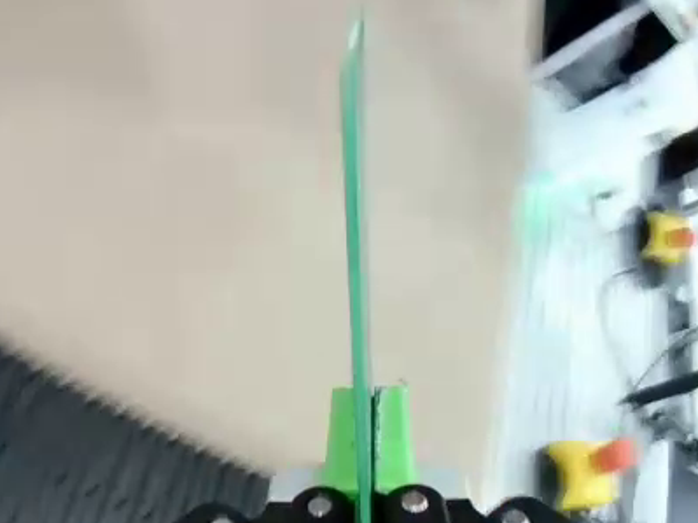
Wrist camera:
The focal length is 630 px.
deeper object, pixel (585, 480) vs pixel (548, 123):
Pixel (548, 123)
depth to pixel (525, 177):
62.7 cm
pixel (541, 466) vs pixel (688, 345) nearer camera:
Pixel (541, 466)
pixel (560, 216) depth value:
90.3 cm
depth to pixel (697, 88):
76.3 cm
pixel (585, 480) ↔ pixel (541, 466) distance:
6.9 cm
